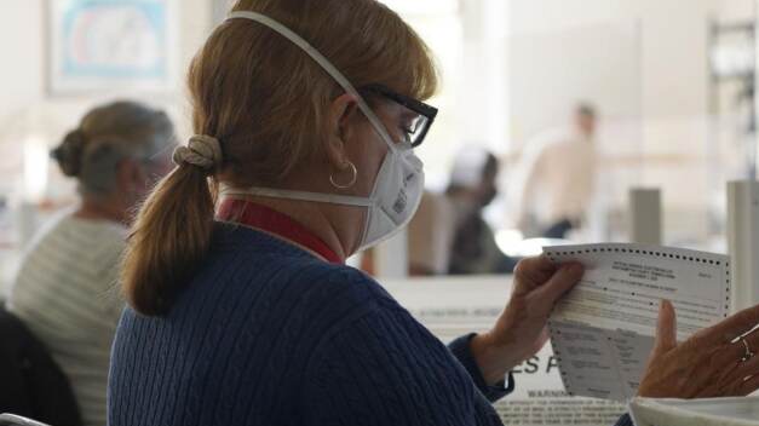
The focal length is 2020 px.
real distance the eyeglasses located at (412, 107) to the spot at pixel (265, 19):
0.17 metres
the spot at pixel (571, 271) range from camera:
2.02 metres
range the spot at pixel (571, 271) to the spot at pixel (438, 361):
0.31 metres
the eyeglasses camera depth:
1.94 metres
the spot at pixel (265, 19) camera depth:
1.86 metres
